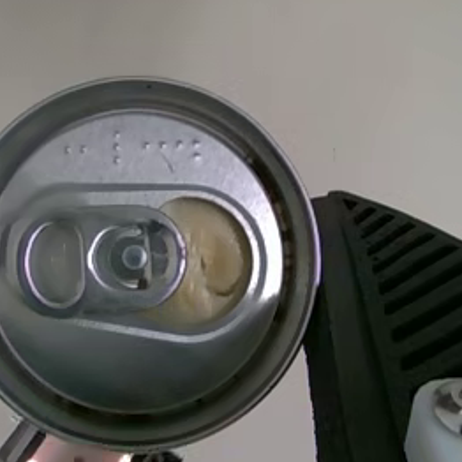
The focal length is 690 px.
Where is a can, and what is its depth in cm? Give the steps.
Location: (138, 163)
Opposite edges: (85, 441), (178, 82)
Apparent span = √((178 - 85)² + (441 - 82)²) = 371 px
Physical span ≈ 5.6 cm
Depth = focal length · physical span / apparent span = 690 · 5.6 / 371 = 10.4 cm
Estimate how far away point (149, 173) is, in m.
0.108
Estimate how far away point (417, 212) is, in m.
0.294
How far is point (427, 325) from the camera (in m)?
0.090
